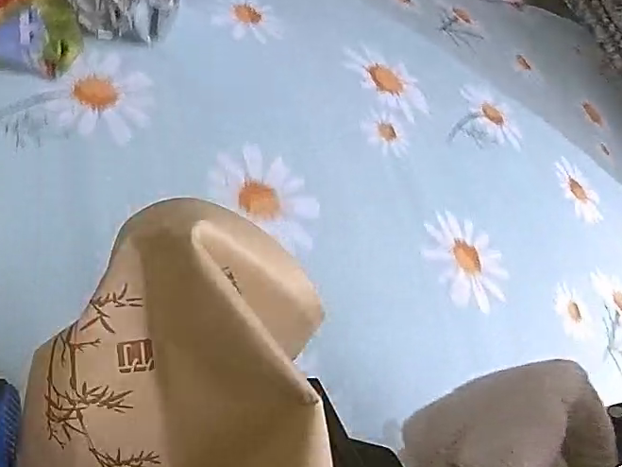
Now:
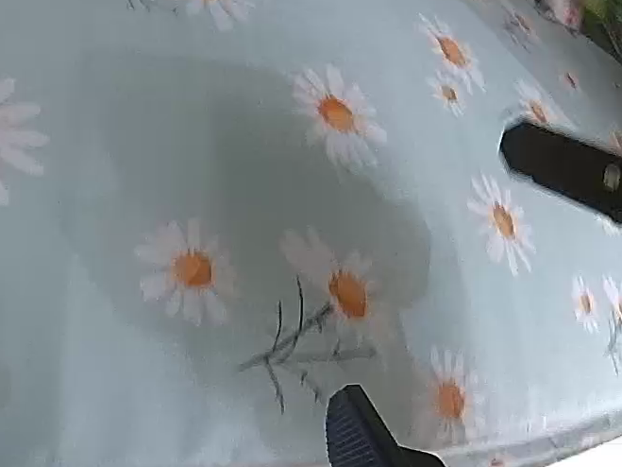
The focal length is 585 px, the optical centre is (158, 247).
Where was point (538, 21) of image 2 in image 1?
[479, 7]
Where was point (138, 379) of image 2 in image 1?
out of view
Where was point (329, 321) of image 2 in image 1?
hidden
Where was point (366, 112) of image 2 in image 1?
[293, 186]
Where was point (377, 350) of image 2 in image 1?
hidden
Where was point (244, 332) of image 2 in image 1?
hidden
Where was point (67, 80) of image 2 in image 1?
out of view
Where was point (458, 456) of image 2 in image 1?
out of view
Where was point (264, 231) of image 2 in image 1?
hidden
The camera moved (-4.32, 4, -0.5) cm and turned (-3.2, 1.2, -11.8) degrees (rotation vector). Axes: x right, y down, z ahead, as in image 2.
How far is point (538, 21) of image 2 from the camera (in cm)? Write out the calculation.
Match in image 1: (479, 7)
Lens distortion: too large to triangulate
Estimated depth ~ 48.3 cm
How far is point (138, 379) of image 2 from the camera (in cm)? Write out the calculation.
Match in image 1: out of view, so can't triangulate
Estimated depth ~ 19.8 cm
